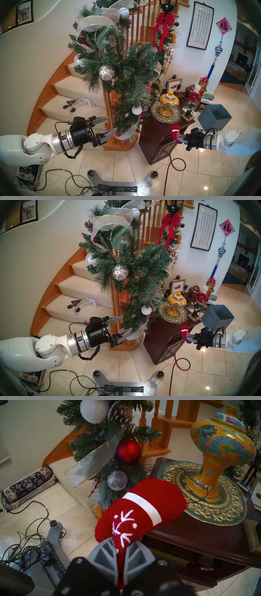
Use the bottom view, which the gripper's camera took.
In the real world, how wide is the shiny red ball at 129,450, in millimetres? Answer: 76 millimetres.
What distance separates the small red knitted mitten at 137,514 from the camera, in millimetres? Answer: 93 millimetres.
